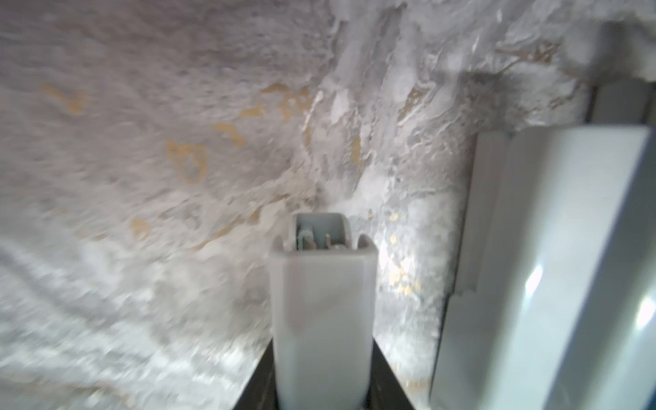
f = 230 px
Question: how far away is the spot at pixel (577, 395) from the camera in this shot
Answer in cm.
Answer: 9.5 centimeters

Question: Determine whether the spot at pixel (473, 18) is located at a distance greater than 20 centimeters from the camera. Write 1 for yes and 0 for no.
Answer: 0

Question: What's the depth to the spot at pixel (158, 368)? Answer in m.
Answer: 0.108 meters

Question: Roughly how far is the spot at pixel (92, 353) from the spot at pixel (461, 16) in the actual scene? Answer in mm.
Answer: 200 millimeters

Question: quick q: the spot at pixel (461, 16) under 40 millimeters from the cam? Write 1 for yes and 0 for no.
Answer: 0

